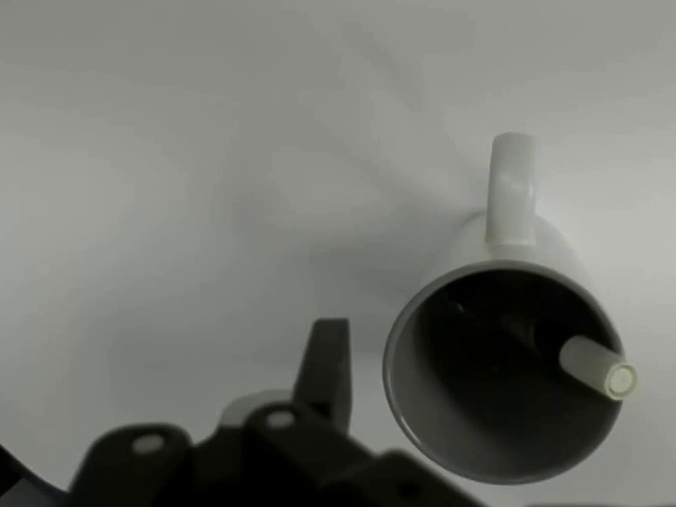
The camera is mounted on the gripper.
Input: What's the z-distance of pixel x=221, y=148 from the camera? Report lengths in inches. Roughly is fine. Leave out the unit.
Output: 16
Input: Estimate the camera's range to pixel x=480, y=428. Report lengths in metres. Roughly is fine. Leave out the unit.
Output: 0.29
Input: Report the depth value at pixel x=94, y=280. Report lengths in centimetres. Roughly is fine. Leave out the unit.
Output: 43
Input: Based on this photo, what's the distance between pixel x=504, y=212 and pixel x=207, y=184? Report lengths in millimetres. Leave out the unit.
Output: 185
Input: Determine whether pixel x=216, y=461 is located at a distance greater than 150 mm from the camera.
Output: no
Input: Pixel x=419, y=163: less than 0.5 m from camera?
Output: yes
